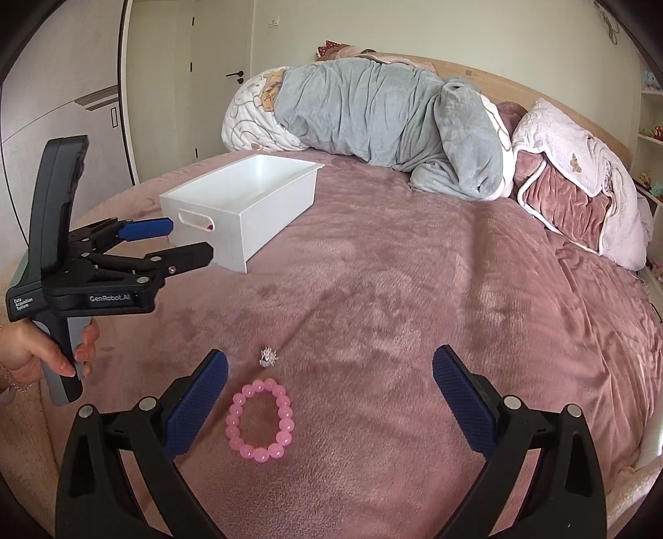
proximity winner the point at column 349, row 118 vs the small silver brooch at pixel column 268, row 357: The small silver brooch at pixel column 268, row 357
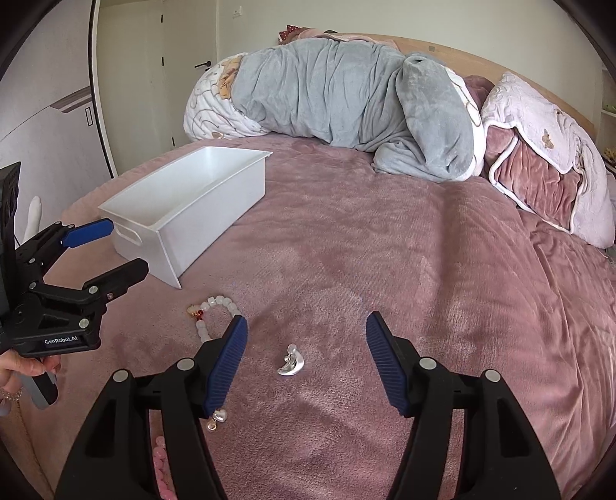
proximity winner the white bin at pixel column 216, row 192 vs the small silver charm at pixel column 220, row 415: The small silver charm
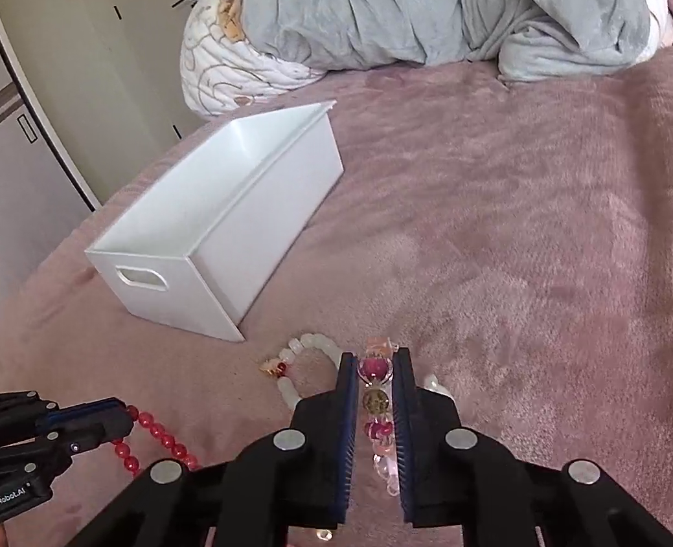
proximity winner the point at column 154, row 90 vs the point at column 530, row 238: The point at column 530, row 238
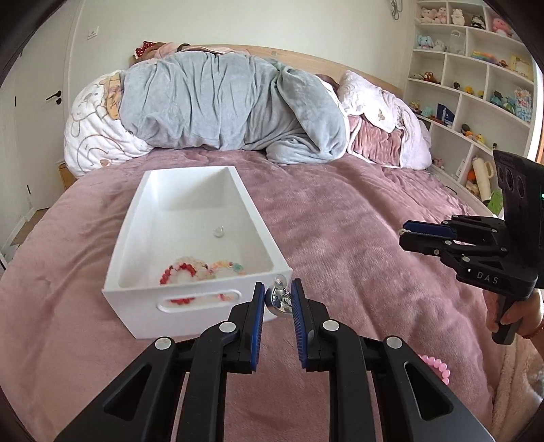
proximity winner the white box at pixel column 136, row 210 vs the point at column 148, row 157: The white box at pixel column 136, row 210
